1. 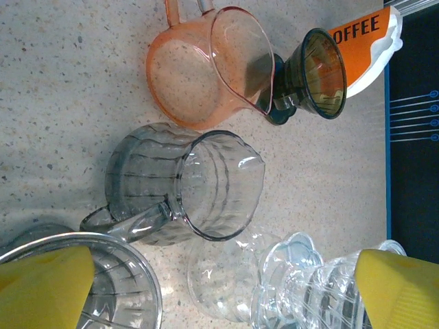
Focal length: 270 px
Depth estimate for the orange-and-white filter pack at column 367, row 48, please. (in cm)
roughly 40.9 cm

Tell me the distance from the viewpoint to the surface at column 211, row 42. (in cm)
roughly 19.3 cm

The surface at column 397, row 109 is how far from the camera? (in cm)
roughly 71.6 cm

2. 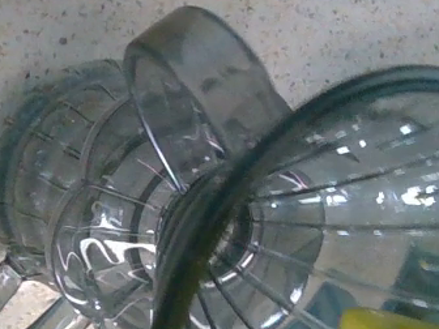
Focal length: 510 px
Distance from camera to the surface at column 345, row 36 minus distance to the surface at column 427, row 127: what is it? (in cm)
roughly 20.0 cm

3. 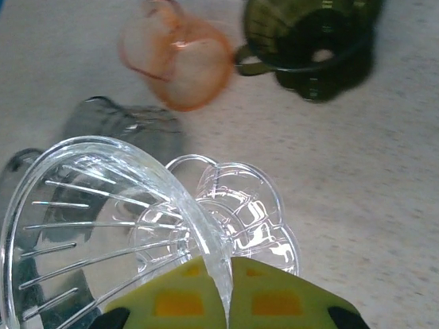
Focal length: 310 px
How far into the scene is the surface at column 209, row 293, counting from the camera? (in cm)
roughly 6.9 cm

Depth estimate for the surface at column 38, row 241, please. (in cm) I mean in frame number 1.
roughly 12.8 cm

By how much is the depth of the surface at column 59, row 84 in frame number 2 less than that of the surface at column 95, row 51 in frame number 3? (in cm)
24.2 cm

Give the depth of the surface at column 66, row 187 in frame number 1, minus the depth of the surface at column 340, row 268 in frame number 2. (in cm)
6.2 cm

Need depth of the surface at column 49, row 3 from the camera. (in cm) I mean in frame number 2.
roughly 21.9 cm

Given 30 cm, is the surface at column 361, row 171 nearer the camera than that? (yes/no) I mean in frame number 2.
yes

